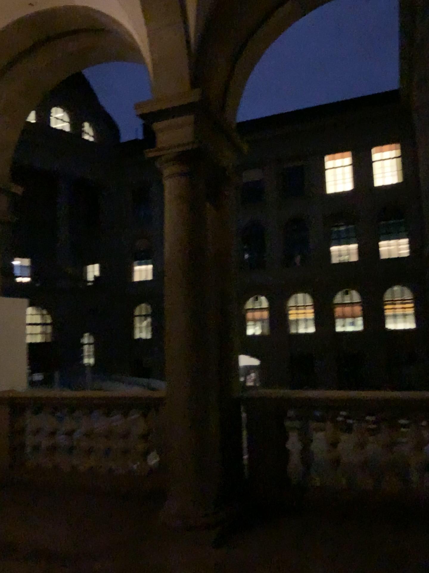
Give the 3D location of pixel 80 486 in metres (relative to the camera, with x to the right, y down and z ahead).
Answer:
(-1.39, 2.14, 4.98)

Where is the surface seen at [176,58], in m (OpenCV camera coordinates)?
(-0.31, -1.87, 4.02)

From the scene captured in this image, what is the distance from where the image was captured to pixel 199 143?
409 cm

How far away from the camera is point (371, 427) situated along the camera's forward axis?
4.02 m

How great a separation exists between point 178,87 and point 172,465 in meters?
3.18

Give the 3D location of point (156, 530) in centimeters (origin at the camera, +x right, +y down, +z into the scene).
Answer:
(-44, 194, 371)

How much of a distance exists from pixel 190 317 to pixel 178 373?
0.45 meters

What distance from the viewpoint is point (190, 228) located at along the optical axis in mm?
3979

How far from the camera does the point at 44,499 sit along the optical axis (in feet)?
15.2

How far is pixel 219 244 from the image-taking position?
4.50m

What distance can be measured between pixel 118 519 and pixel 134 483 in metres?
0.91

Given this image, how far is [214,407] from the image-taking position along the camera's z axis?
4180 millimetres

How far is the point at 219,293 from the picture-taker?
4441 mm

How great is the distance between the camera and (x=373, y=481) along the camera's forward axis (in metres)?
3.96

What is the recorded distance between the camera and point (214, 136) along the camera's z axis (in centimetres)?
439
